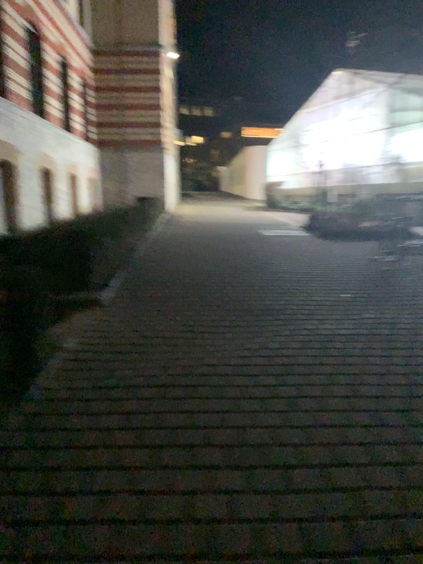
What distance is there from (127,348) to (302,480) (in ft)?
7.44

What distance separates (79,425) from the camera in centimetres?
285

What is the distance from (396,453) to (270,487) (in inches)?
31.3

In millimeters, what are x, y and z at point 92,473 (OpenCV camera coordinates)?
(-597, 1001, 2375)

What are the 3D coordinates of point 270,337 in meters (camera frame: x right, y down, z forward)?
(0.59, 0.59, 4.55)

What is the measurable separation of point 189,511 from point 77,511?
1.66ft

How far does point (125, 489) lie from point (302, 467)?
2.99ft

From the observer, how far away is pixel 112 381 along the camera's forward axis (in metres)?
3.52

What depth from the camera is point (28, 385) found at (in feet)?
11.1

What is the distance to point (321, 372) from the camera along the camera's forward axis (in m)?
3.69

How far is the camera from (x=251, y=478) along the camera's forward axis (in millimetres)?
2369

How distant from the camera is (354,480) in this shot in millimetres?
2355

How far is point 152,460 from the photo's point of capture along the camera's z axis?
2496 mm

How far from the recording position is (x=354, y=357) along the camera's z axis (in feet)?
13.2

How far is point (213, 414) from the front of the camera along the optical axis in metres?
3.02

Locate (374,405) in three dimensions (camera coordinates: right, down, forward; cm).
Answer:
(110, 87, 315)
